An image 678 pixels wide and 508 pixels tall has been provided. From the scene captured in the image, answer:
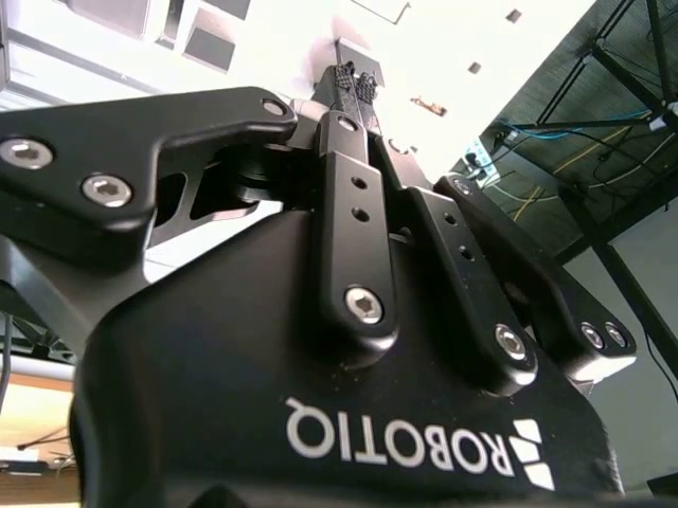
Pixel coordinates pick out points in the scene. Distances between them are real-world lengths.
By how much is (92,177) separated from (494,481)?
0.082 metres

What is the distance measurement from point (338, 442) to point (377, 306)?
0.023 m

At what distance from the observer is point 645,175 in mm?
1371

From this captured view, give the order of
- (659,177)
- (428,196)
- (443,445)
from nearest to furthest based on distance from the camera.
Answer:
(443,445) → (428,196) → (659,177)

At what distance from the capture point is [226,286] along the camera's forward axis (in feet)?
0.233

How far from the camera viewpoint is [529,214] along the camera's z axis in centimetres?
149.9

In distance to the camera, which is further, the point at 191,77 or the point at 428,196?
the point at 191,77

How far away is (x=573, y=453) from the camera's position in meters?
0.075

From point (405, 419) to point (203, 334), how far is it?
34 millimetres

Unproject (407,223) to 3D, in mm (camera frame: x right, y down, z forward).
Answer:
(18, -7, 108)

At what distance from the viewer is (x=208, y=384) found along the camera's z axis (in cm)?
5.8

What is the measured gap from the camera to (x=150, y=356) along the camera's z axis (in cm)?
5.8

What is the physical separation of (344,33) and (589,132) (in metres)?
1.238

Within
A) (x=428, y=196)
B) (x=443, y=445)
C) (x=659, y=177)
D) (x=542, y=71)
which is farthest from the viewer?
(x=659, y=177)

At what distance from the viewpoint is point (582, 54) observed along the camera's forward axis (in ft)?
3.523

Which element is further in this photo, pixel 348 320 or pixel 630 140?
pixel 630 140

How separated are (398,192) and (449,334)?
45 millimetres

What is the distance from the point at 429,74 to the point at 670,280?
113.8 cm

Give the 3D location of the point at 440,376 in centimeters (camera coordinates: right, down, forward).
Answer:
(1.9, 2.2, 7.6)

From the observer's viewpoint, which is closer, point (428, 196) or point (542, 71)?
point (428, 196)

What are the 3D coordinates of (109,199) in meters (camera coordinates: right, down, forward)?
(-0.038, -0.009, 0.069)

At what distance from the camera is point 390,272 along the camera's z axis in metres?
0.081

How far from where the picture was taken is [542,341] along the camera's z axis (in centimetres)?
9.8
